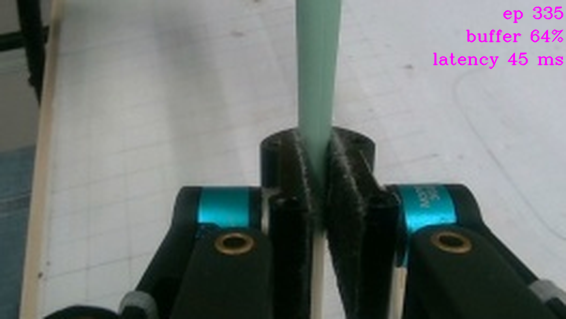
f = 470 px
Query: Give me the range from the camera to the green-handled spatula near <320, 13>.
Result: 3.3 inches
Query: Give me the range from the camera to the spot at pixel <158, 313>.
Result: 2.6 inches
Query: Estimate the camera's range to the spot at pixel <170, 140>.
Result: 12.1 inches
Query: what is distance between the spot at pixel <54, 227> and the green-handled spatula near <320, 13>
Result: 9.6 inches
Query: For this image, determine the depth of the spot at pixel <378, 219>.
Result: 3.0 inches
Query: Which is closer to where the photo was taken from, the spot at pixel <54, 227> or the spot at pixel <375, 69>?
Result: the spot at pixel <54, 227>
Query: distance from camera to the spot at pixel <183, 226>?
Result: 3.1 inches
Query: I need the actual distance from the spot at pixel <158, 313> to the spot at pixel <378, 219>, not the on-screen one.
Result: 1.5 inches
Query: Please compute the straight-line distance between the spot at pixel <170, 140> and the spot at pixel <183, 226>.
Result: 9.3 inches
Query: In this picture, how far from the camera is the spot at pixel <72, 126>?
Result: 12.6 inches
